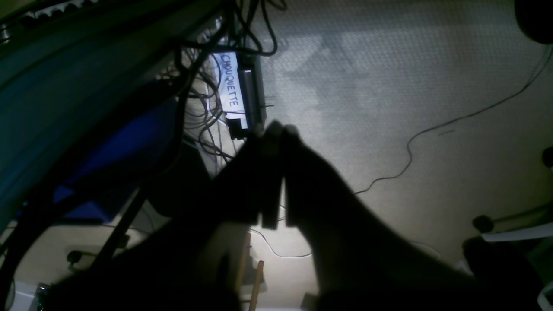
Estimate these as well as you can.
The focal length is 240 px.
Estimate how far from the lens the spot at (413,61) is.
0.638 meters
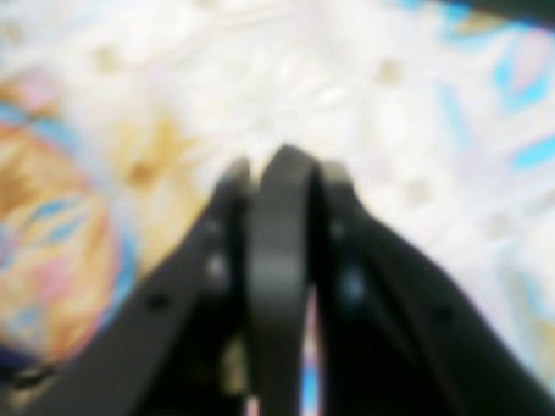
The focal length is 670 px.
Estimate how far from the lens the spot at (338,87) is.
0.183 meters
